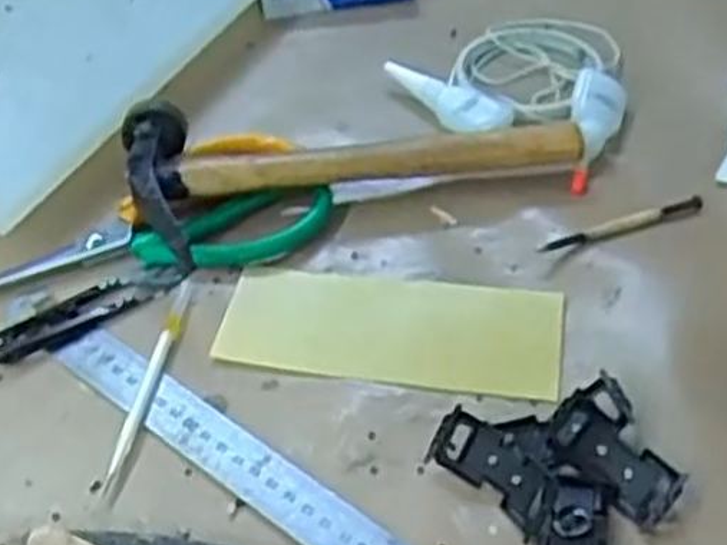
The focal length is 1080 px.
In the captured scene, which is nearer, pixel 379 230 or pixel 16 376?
pixel 16 376

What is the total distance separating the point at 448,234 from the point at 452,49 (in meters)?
0.228

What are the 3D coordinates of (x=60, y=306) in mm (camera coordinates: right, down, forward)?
(-147, 16, 528)

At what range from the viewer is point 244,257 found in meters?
0.547

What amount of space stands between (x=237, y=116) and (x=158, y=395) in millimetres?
258

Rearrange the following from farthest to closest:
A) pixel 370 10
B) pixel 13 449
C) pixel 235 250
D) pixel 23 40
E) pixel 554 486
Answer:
pixel 370 10
pixel 23 40
pixel 235 250
pixel 13 449
pixel 554 486

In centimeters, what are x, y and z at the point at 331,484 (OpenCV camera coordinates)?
(-1.3, 8.7, 44.3)

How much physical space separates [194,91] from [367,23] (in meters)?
0.135

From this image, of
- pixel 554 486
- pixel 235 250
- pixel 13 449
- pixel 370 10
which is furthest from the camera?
pixel 370 10

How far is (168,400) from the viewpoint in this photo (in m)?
0.478

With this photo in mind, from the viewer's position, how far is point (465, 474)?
1.437 feet

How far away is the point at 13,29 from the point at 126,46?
7.6cm

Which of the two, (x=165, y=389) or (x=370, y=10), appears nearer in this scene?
(x=165, y=389)

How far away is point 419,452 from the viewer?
449 millimetres

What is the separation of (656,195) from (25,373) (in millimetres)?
331

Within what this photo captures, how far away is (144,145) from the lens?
58.0 cm

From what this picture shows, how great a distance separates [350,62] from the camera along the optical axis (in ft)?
2.313

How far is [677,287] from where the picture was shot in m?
0.505

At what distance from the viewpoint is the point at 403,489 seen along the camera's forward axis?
0.439 m

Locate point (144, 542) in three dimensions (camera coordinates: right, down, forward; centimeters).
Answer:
(-8.3, 10.2, 40.8)

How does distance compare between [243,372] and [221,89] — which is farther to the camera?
[221,89]

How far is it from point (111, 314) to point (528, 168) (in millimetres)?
228

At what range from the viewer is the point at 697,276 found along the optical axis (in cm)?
51.2
